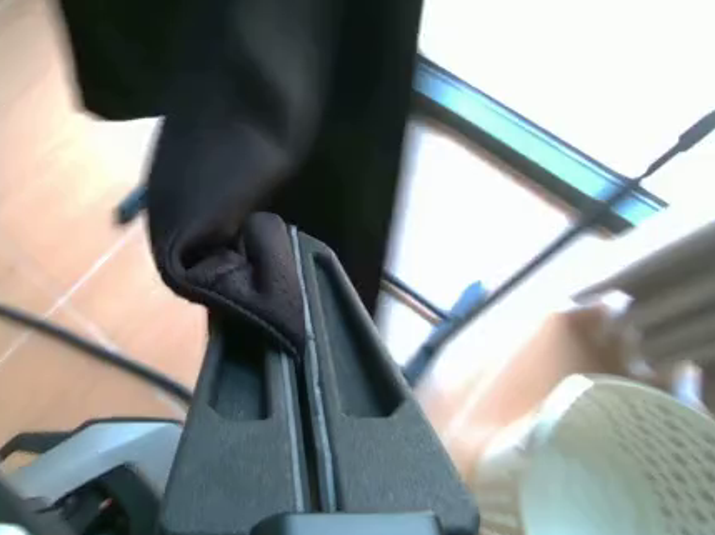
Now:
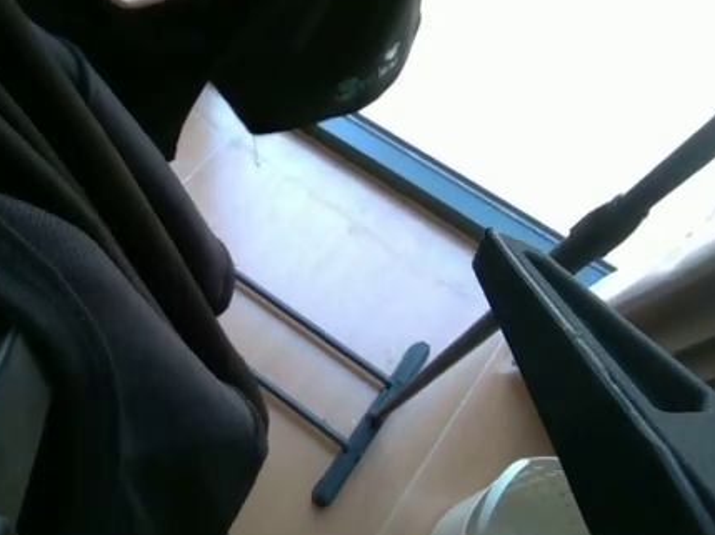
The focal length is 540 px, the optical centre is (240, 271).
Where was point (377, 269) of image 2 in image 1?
[433, 206]
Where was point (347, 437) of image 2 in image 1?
[403, 364]
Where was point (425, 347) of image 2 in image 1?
[480, 285]
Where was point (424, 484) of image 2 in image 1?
[474, 410]
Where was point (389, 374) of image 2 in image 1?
[447, 309]
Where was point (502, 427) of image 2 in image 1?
[552, 360]
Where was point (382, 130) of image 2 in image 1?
[441, 69]
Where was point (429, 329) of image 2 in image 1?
[483, 265]
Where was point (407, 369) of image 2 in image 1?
[464, 304]
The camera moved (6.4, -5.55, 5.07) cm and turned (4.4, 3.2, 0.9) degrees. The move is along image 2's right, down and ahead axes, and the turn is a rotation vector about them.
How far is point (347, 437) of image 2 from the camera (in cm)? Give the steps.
In image 1: (403, 364)
Lens distortion: small
Without the rotation = (403, 364) rotated by (-4.4, -3.2, -0.9) degrees = (375, 403)
Shift in y = 403 - 437 = -34 px
Pixels from centre = 403 - 271 = 132 px
Depth = (focal length × move down - pixels from centre × move ahead) / shift = (540 × (-5.55) - 132 × 5.07) / (-34) = (-2997 - 669.24) / (-34) = -3666.24 / (-34) = 107.8 cm
